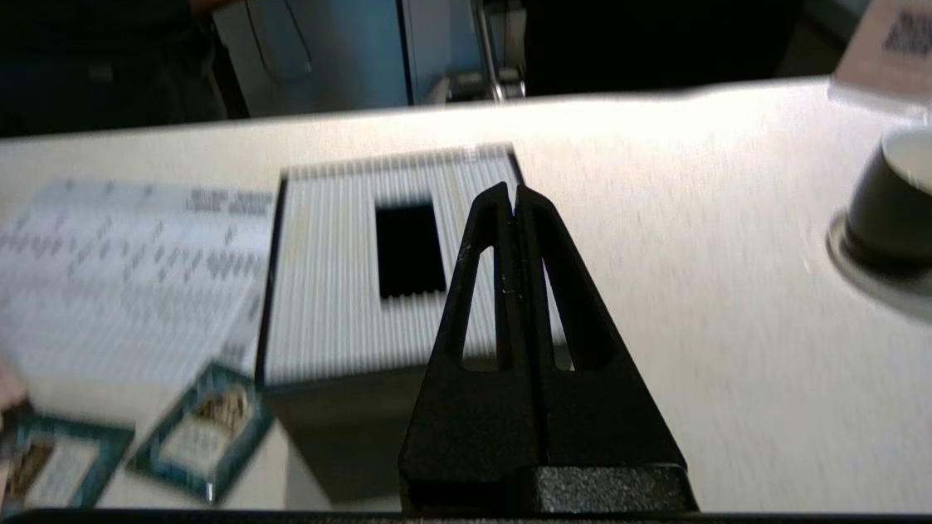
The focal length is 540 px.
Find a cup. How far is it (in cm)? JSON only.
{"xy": [905, 208], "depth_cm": 37.9}
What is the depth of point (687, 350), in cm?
38.6
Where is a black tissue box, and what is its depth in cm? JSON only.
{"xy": [386, 259], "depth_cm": 25.6}
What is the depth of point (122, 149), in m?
0.572
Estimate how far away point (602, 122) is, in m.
0.587
